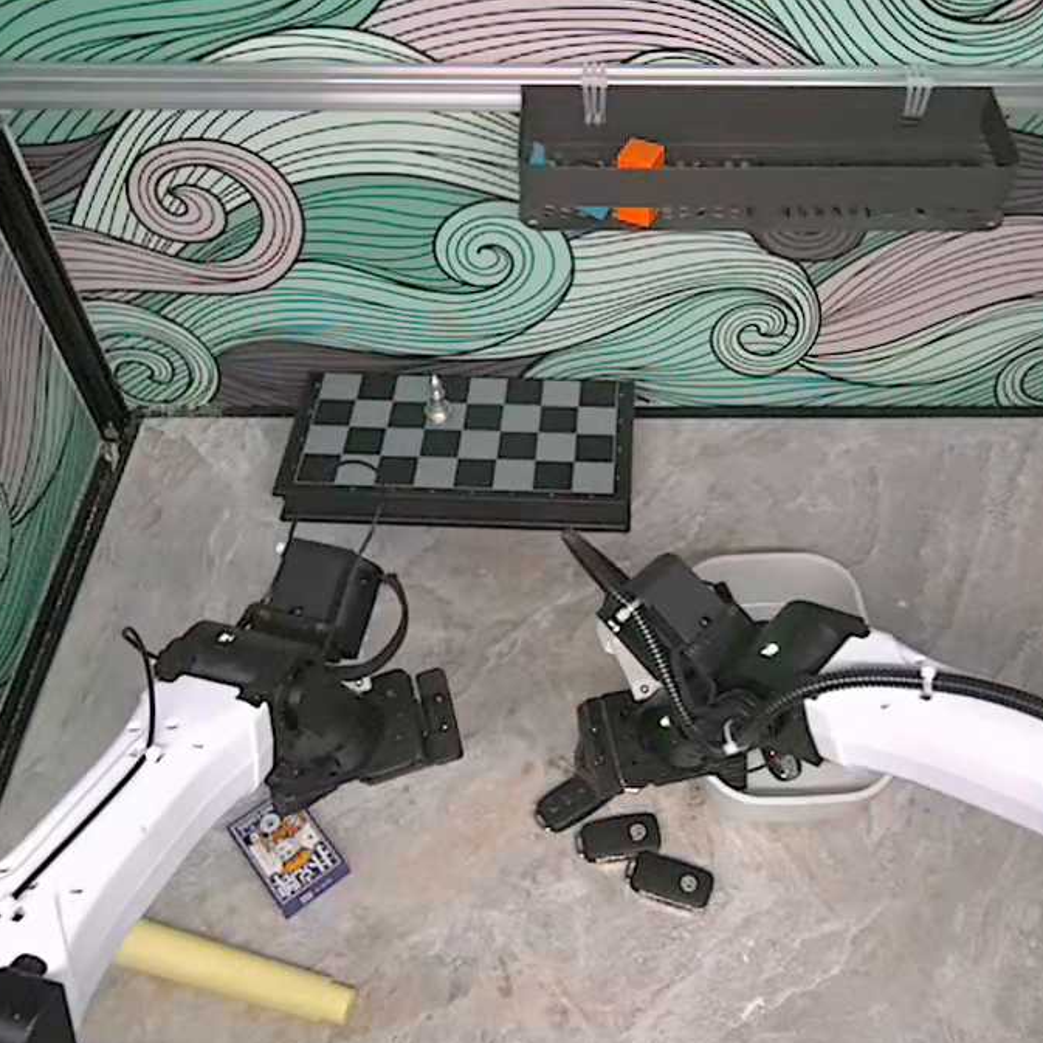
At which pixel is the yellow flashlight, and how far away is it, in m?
(180, 960), 0.841 m
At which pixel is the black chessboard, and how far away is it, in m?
(524, 451), 1.153 m
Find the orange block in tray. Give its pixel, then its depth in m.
(634, 152), 0.889 m
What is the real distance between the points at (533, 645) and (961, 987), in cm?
45.0
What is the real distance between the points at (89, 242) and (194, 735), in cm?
74.5
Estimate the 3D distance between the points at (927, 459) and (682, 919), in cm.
57.1
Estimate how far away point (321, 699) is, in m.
0.632
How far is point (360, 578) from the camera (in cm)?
70.5
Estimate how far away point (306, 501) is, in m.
1.129
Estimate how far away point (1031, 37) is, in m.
0.956
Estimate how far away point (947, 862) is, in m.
0.912
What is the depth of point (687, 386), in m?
1.258
